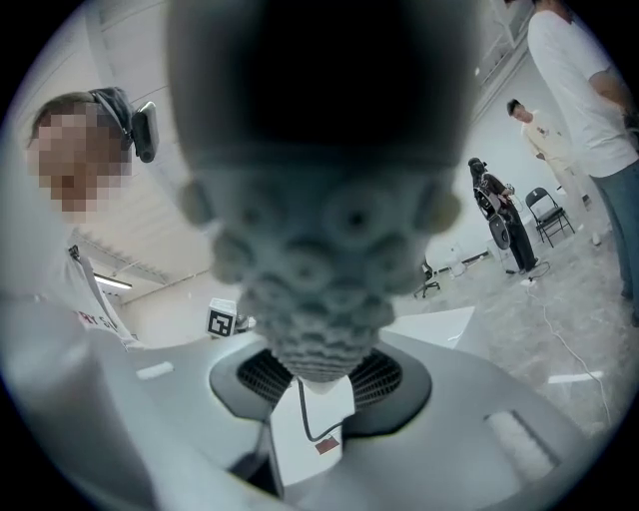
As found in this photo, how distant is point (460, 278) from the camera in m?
2.485

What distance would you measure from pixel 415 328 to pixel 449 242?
3464mm

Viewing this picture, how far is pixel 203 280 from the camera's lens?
3.099 meters

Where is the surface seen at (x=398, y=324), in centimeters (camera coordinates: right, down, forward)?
(66.5, 65.8, 117.8)

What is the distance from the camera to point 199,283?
9.971 ft

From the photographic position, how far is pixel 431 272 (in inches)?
112.15

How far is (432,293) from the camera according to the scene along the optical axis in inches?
108.46

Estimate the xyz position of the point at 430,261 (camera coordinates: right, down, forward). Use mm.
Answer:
(3109, 310, 3835)

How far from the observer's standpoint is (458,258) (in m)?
2.807

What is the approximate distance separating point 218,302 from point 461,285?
351.2 centimetres

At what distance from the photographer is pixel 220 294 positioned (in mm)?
3124

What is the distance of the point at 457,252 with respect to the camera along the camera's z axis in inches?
112.12

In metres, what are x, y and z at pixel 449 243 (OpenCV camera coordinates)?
(3.239, -0.217, 3.201)

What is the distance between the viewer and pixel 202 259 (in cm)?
290.8
